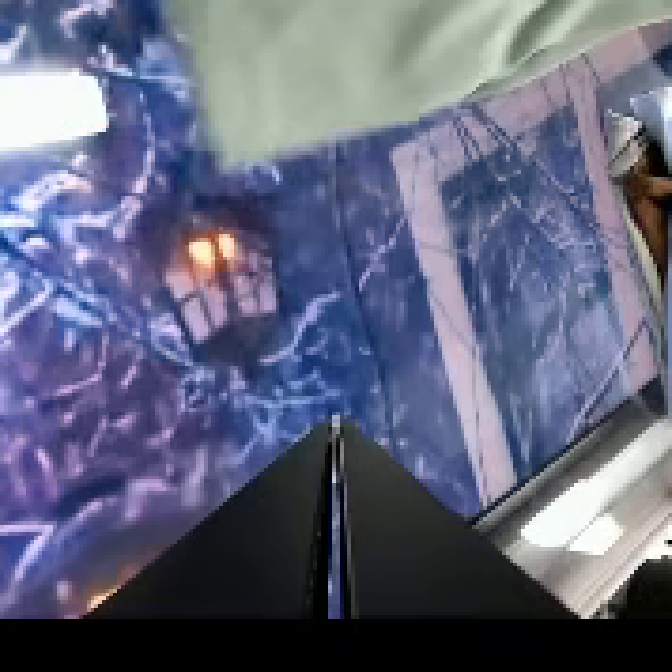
how far away is the spot at pixel (583, 519) from the camera in this shot
Measure in centimetres. Answer: 83.7 cm
Give me the depth of the spot at pixel (62, 432). Measure in centimetres. Answer: 49.7 cm
Please report the distance between the lens and the spot at pixel (341, 122). Measure in centimetres. Answer: 65.4 cm
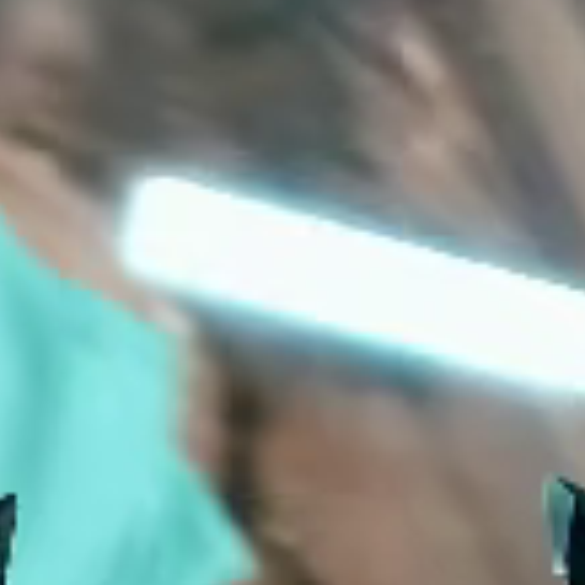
how far away is the spot at pixel (480, 99) from the camera in this shot
Measure in centimetres. Answer: 46.1 cm
Give me the depth of the spot at pixel (303, 281). Measure in centimetres. Answer: 42.9 cm
Please report the distance between the lens and the spot at pixel (244, 550). Measure in centimetres. Answer: 41.3 cm
